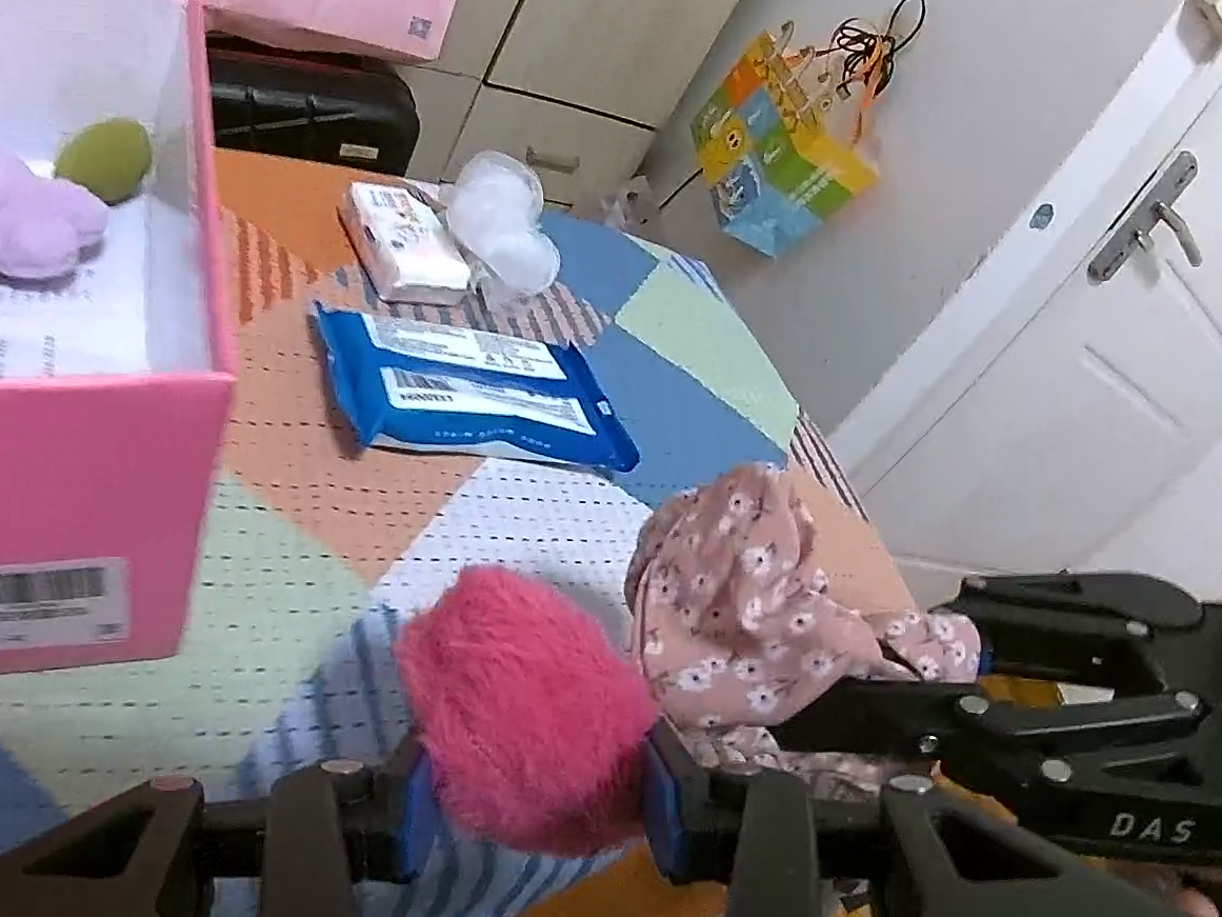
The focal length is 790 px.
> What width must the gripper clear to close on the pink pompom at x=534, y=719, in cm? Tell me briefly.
The width across the pink pompom at x=534, y=719 works out to 4.2 centimetres.
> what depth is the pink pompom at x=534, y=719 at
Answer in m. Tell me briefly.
The distance from the camera to the pink pompom at x=534, y=719 is 0.133 metres.
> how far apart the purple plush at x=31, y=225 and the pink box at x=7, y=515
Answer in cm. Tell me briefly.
distance from the purple plush at x=31, y=225 to the pink box at x=7, y=515 is roughly 18.5 centimetres
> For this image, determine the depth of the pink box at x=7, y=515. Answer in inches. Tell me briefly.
The pink box at x=7, y=515 sits 5.2 inches from the camera.
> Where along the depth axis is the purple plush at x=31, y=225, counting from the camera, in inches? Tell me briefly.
The distance between the lens and the purple plush at x=31, y=225 is 9.5 inches.
